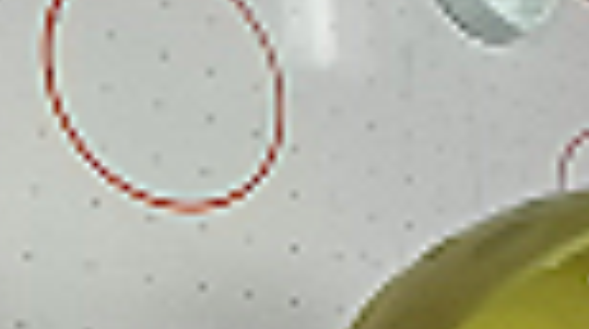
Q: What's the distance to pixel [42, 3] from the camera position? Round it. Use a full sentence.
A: The z-distance from the camera to pixel [42, 3] is 28 centimetres.
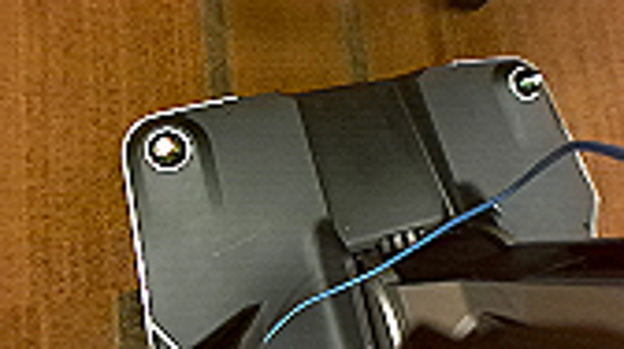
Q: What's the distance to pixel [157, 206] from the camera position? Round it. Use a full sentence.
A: The z-distance from the camera to pixel [157, 206] is 40 centimetres.
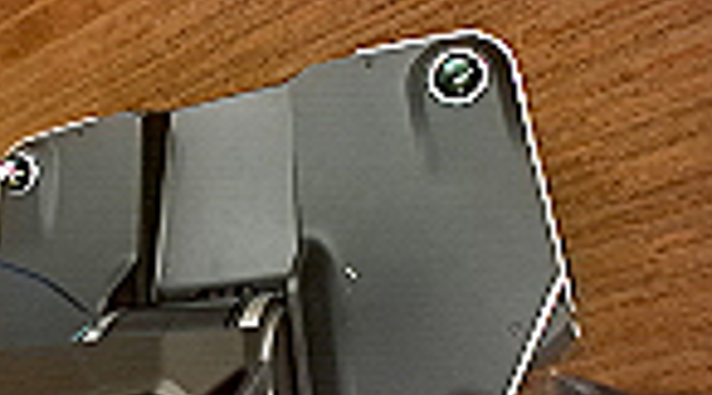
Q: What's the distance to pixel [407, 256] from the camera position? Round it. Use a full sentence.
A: The z-distance from the camera to pixel [407, 256] is 40 centimetres.
